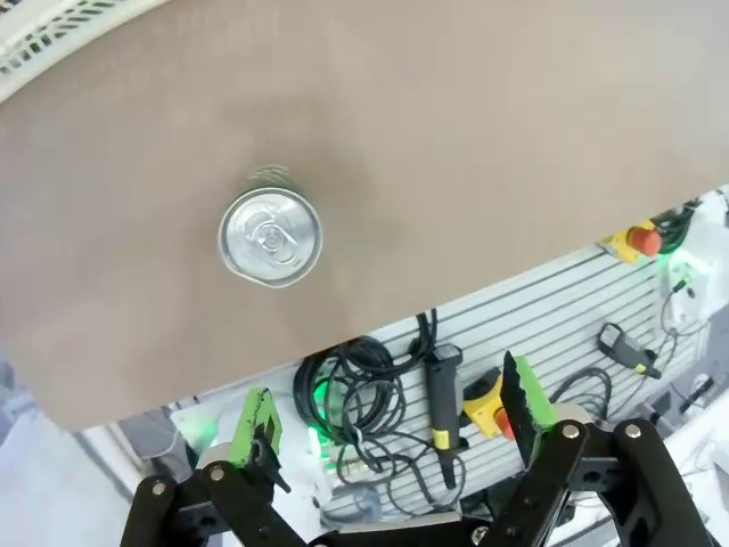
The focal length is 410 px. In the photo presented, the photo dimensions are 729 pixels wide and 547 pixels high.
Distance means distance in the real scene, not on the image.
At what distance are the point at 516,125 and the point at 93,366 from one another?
46.8cm

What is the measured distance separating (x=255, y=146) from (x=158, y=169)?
8.2cm

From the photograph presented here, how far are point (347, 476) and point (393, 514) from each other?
6.93 inches

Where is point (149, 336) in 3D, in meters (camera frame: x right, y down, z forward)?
(-0.207, 0.041, 0.342)

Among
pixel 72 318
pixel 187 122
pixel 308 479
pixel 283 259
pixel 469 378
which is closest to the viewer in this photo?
pixel 283 259

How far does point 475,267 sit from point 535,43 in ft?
0.745

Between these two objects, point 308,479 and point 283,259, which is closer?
point 283,259

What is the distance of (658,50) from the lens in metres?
0.338

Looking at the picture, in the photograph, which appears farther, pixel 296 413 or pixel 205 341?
pixel 296 413

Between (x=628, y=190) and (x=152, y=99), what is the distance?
0.485 meters

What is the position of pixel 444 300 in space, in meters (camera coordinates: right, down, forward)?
(0.070, 0.008, 0.393)

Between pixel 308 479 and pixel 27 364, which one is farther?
pixel 308 479

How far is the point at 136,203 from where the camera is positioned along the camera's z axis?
0.972 feet

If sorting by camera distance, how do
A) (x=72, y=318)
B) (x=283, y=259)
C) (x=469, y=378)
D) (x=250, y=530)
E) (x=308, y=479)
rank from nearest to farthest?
(x=250, y=530) → (x=283, y=259) → (x=72, y=318) → (x=308, y=479) → (x=469, y=378)

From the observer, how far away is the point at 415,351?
0.563m

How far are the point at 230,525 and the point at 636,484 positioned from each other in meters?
0.093

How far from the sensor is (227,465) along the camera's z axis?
0.312ft

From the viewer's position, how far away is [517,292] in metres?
0.572

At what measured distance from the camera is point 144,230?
0.307 metres

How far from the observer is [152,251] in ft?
1.031

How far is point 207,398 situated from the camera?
51.5cm

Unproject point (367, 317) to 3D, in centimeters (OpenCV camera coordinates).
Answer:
(-0.5, 2.3, 38.3)

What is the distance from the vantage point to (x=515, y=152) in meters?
0.352
